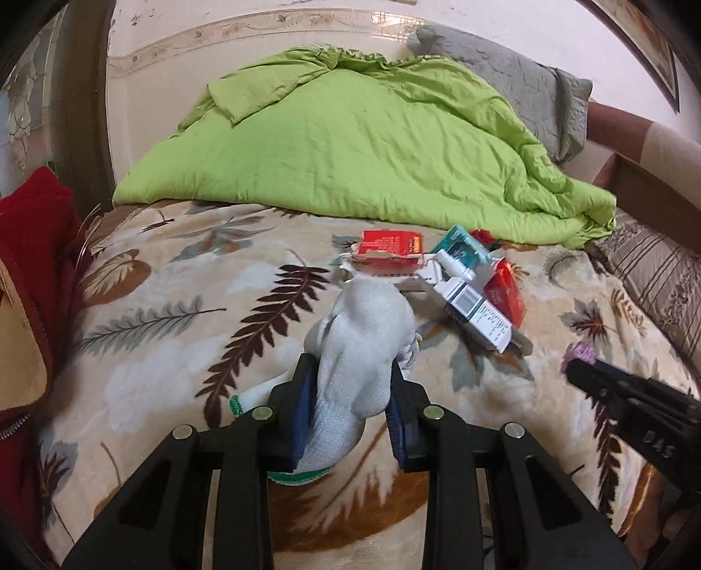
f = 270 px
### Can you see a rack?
No

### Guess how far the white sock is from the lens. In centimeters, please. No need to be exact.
~9 cm

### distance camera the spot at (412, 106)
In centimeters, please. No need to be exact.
~54 cm

